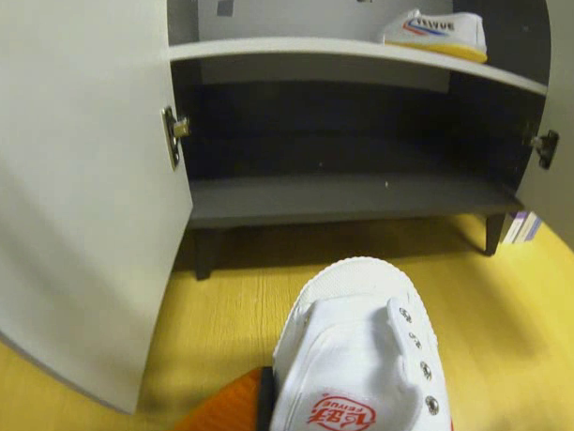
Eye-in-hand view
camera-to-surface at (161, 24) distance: 0.199 m
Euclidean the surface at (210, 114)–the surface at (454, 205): 0.458 m
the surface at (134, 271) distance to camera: 0.186 m
